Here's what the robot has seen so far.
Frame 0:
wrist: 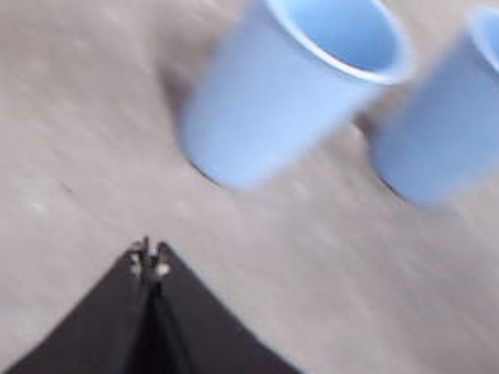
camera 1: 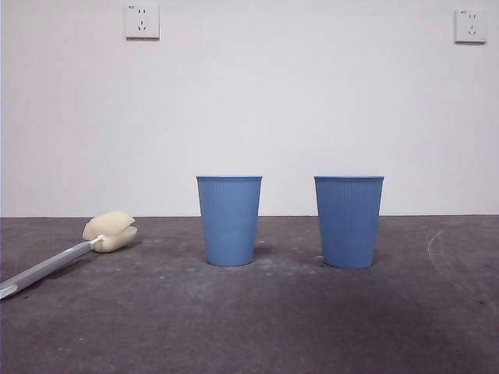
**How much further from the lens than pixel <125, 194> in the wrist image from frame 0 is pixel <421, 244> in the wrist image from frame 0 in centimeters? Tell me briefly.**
Looks like 11.0 centimeters.

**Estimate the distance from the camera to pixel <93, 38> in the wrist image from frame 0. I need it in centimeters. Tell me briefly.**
Roughly 44.9 centimeters.

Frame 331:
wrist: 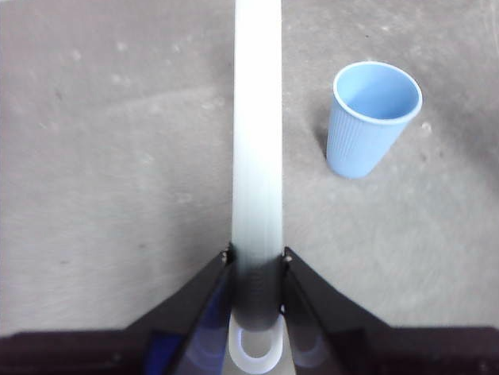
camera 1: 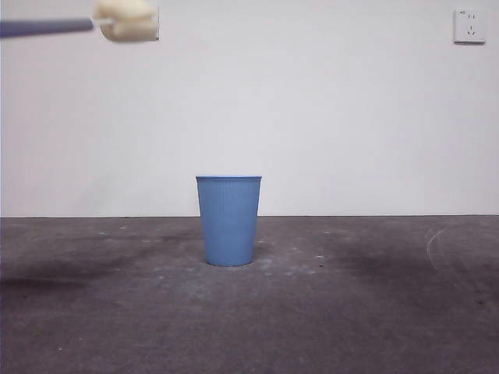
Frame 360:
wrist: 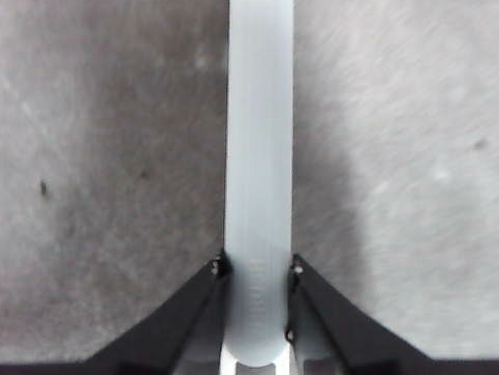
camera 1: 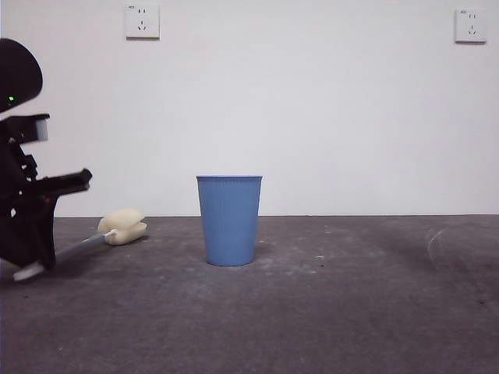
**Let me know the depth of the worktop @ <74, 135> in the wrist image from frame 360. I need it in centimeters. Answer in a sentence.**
I'd estimate 14.1 centimeters.

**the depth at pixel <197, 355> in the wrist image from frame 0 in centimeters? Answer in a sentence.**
I'd say 9.5 centimeters.

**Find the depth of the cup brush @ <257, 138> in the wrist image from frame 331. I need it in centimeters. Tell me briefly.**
Approximately 11.9 centimeters.

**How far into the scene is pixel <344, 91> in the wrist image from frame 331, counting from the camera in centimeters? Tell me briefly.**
Close to 36.9 centimeters.

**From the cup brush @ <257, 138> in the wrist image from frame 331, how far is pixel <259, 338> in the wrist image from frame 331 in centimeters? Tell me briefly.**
About 7.0 centimeters, straight-line.

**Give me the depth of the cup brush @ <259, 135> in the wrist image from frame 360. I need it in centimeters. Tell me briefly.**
12.3 centimeters.

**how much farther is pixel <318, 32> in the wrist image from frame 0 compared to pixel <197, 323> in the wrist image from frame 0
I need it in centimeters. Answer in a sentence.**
That's about 32.8 centimeters.

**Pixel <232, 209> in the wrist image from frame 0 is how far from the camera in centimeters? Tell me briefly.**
42.8 centimeters from the camera.

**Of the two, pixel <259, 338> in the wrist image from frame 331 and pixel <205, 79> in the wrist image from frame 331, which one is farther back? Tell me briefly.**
Pixel <205, 79> in the wrist image from frame 331.

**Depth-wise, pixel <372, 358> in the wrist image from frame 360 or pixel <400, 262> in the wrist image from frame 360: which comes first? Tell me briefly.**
Should be pixel <372, 358> in the wrist image from frame 360.

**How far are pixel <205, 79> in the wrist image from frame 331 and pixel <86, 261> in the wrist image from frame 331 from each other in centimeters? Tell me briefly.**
Just about 28.4 centimeters.

